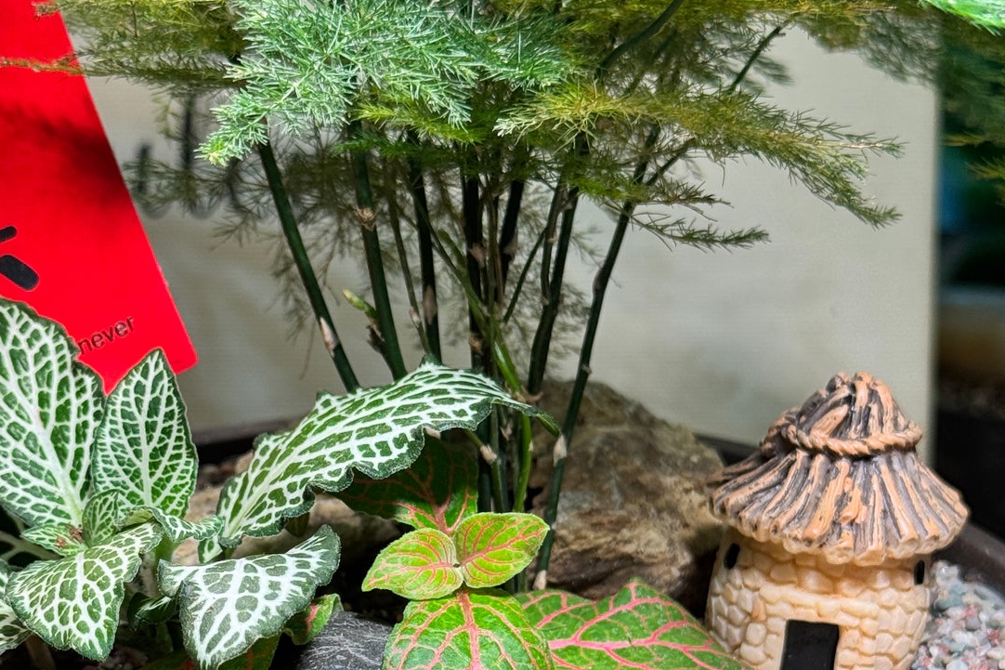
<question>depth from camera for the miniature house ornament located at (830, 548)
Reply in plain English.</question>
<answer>Close to 328 millimeters.</answer>
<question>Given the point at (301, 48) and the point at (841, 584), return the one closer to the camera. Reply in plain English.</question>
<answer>Pretty sure it's the point at (301, 48).</answer>
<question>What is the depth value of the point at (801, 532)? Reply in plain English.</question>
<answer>329 millimeters or so.</answer>
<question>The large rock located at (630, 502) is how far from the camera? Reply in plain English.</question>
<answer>About 364 millimeters from the camera.</answer>
